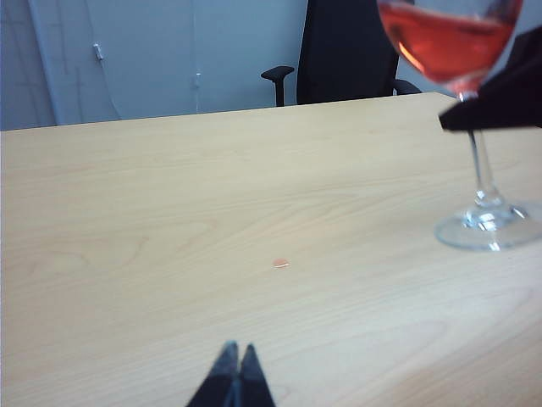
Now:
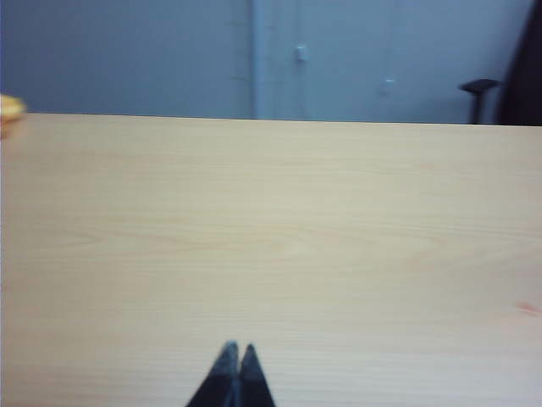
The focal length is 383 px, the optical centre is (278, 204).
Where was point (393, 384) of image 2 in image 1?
[153, 370]
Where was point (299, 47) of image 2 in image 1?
[95, 45]
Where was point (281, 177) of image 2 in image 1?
[52, 189]
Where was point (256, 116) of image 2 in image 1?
[57, 122]
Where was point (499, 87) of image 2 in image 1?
[296, 72]
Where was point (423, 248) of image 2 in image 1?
[198, 232]
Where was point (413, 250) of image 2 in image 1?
[188, 236]
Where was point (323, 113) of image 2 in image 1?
[138, 112]
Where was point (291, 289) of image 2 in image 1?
[51, 308]
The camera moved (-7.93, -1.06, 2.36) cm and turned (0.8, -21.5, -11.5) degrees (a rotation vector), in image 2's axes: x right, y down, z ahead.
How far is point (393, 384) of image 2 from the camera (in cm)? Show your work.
Match in image 1: (153, 370)
Lens distortion: small
Without the rotation = (153, 370) rotated by (-0.8, 21.5, 11.5) degrees = (271, 353)
Parallax in x = 271 - 393 = -122 px
Pixels from centre = 271 - 278 = -7 px
Depth = (focal length · move right - pixels from centre · move ahead) / parallax = (383 · (-7.93) - (-7) · 2.36) / (-122) = (-3037.19 - (-16.52)) / (-122) = -3020.67 / (-122) = 24.8 cm
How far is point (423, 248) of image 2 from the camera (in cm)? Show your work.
Match in image 1: (198, 232)
Lens distortion: small
Without the rotation = (198, 232) rotated by (-0.8, 21.5, 11.5) degrees = (338, 235)
Parallax in x = 338 - 423 = -85 px
Pixels from centre = 338 - 278 = 60 px
Depth = (focal length · move right - pixels from centre · move ahead) / parallax = (383 · (-7.93) - 60 · 2.36) / (-85) = (-3037.19 - 141.6) / (-85) = -3178.79 / (-85) = 37.4 cm
